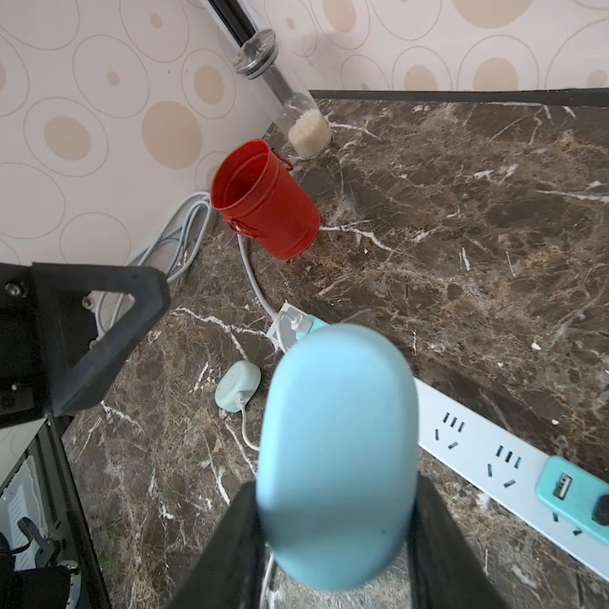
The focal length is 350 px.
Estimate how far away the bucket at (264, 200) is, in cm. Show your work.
Actual size ≈ 14.9 cm
Opposite edges: (222, 163), (313, 241)
Size in pixels = √((313 - 222)² + (241 - 163)²) = 120 px
Distance from the camera = focal length × actual size / size in pixels = 350 × 14.9 / 120 = 43.5 cm
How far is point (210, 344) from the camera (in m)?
0.495
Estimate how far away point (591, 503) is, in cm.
17.7
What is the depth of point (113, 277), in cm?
15.0
